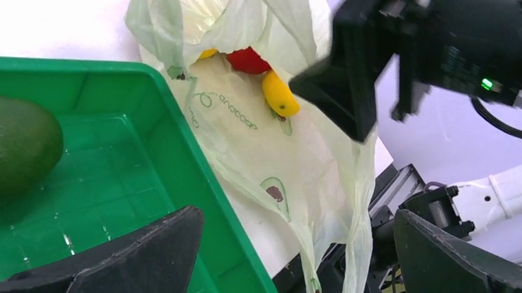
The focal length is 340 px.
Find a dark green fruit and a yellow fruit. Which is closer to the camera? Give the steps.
Dark green fruit: at (21, 140), depth ≈ 20.1 cm
Yellow fruit: at (278, 96), depth ≈ 47.0 cm
Depths: 20.1 < 47.0
Closer to the camera: dark green fruit
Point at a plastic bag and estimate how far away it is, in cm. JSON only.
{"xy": [288, 160], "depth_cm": 47.5}
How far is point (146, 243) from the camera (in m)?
0.100
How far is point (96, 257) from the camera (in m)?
0.087
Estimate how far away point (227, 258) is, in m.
0.296
